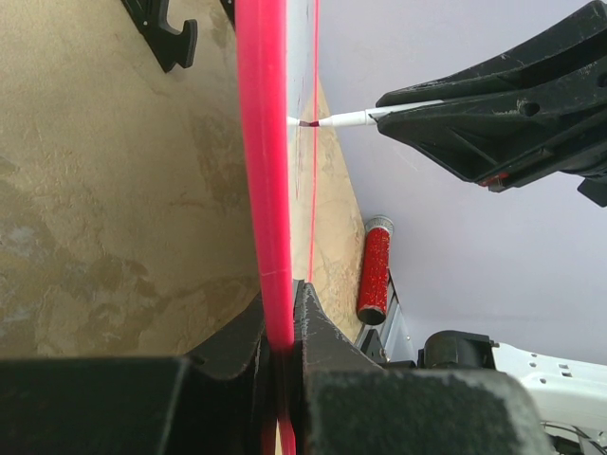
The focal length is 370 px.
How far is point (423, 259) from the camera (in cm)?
68.5
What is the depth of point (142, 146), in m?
0.229
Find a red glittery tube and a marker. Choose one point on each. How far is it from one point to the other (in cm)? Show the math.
Red glittery tube: pixel (372, 307), depth ≈ 51.0 cm
Marker: pixel (370, 116), depth ≈ 22.4 cm
Gap across the image ≈ 18.3 cm
Depth gap = 51.0 - 22.4 = 28.6 cm
Total distance = √(gap across the image² + depth gap²) = √(18.3² + 28.6²) = 34.0 cm
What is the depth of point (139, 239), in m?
0.211
